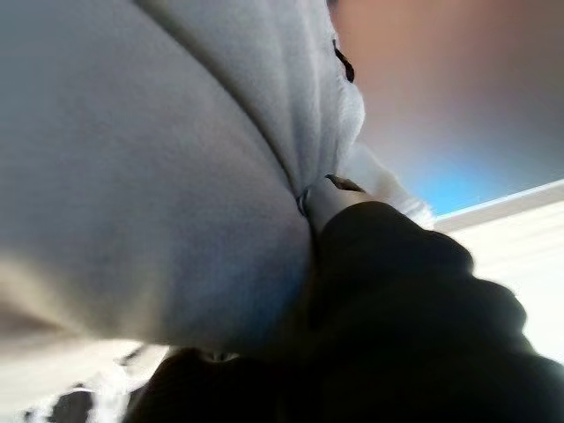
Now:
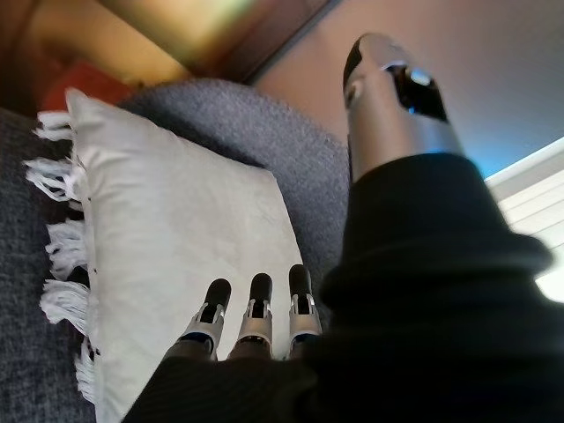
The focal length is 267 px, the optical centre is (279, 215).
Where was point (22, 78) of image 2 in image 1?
out of view
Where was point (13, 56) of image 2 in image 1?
out of view
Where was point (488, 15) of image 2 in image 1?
[523, 20]
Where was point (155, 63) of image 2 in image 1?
out of view
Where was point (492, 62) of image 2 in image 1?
[515, 72]
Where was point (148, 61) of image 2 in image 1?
out of view
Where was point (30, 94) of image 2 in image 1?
out of view
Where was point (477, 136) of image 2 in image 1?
[481, 148]
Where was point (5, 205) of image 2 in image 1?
out of view
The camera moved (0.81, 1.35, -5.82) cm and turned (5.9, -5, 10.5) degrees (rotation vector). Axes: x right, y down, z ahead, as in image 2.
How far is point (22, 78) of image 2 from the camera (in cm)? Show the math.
In image 1: out of view, so can't triangulate
Depth ≈ 70.7 cm
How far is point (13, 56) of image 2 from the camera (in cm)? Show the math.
In image 1: out of view, so can't triangulate
Depth ≈ 65.8 cm
